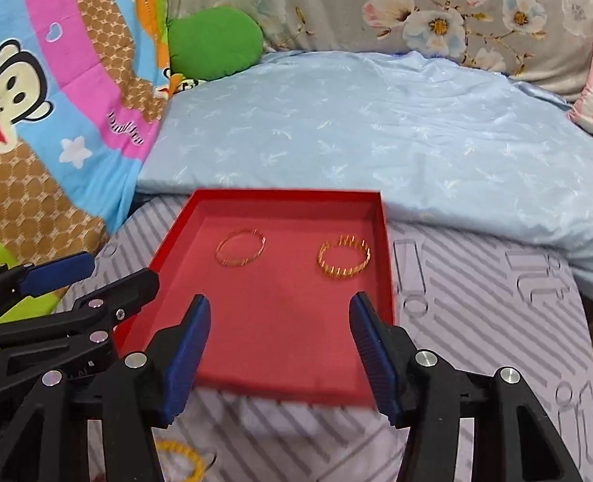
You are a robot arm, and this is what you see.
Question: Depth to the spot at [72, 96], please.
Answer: 16 inches

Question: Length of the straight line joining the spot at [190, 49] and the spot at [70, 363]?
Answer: 39 inches

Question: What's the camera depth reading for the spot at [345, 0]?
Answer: 30 inches

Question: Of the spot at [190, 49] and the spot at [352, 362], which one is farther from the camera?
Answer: the spot at [190, 49]

